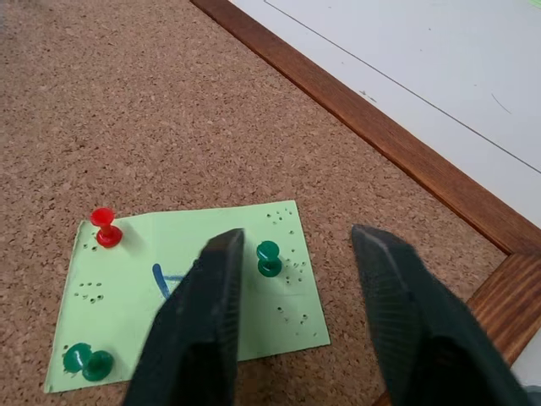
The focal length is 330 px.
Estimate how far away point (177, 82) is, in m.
0.157
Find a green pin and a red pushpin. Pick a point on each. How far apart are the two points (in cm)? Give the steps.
Green pin: at (269, 266), depth ≈ 10.7 cm
Red pushpin: at (110, 234), depth ≈ 10.7 cm
Gap in the image plane ≈ 5.2 cm
Depth gap = 10.7 − 10.7 = 0.0 cm
Distance = √(gap in the image plane² + depth gap²) = √(5.2² + 0.0²) = 5.2 cm
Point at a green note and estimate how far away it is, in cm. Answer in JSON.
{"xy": [113, 296], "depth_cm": 10.0}
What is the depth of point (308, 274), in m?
0.108
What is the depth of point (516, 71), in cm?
21.9
